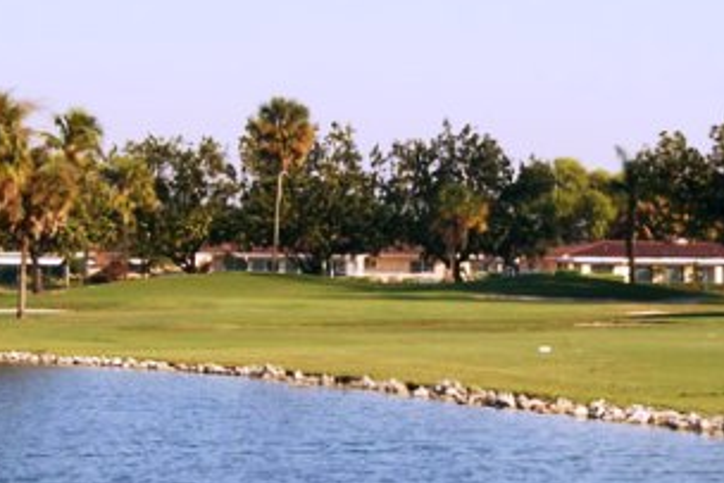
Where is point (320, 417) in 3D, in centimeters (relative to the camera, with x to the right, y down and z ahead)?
(-106, 451, 5423)

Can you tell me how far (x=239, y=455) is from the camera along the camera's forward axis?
45337 millimetres

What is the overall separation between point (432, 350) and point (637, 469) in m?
37.7

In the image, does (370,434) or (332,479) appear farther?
(370,434)

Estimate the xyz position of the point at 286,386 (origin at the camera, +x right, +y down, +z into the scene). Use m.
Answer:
(-2.31, 4.48, 65.40)

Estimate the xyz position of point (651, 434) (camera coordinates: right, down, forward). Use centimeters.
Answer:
(659, 440, 4810)

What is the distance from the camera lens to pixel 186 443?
48.1 metres

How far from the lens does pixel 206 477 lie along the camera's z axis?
137ft

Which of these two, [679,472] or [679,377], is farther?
[679,377]

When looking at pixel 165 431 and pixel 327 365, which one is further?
pixel 327 365

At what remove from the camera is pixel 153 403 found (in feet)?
196

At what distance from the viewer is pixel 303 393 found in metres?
62.2

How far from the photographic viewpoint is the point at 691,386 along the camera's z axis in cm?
5778

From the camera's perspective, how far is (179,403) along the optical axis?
59.9 meters

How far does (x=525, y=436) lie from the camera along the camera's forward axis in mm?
48600

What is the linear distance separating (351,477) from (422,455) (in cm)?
367

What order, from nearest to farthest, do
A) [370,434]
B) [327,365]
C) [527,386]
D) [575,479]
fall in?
[575,479], [370,434], [527,386], [327,365]

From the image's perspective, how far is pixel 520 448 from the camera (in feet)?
151

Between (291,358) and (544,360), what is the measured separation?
9.37 m

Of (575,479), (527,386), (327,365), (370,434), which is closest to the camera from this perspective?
(575,479)

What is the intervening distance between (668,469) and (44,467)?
1276 cm

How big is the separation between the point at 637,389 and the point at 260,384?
13.9m

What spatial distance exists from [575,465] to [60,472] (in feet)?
33.9
